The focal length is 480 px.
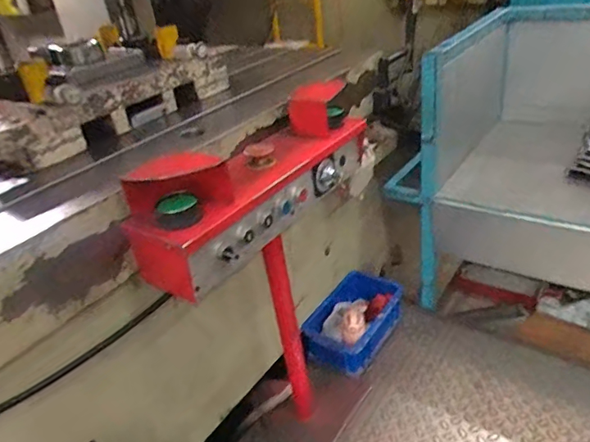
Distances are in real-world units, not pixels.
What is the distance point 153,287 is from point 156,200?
0.20 m

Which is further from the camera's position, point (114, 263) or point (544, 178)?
point (544, 178)

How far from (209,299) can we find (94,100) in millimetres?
480

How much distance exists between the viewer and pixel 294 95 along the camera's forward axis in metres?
1.10

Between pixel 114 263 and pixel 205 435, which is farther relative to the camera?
pixel 205 435

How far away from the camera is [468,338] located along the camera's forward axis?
1471 millimetres

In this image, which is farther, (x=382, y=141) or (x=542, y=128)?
(x=542, y=128)

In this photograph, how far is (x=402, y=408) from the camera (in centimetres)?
128.2

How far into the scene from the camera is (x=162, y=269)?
34.72 inches

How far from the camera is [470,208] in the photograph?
1.36 metres

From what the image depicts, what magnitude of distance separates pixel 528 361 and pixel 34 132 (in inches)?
53.80

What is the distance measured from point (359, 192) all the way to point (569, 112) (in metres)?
0.94

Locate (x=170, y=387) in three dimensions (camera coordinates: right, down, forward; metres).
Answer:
(-0.276, 0.369, 1.060)

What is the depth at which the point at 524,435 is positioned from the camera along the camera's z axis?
3.842ft

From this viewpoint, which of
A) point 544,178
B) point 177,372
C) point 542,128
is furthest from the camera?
point 542,128

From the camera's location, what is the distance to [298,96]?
1.11 metres

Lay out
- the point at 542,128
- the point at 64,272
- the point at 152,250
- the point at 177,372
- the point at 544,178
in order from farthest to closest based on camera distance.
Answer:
1. the point at 542,128
2. the point at 544,178
3. the point at 177,372
4. the point at 152,250
5. the point at 64,272

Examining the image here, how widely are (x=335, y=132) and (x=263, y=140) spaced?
0.16m

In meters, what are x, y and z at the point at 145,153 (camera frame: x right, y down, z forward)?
(-0.298, -0.135, 0.956)

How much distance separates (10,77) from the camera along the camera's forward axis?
3.443 ft

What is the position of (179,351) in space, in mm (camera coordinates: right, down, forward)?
(-255, 287, 1053)

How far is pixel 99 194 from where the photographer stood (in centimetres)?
80.3

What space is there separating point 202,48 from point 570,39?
48.50 inches
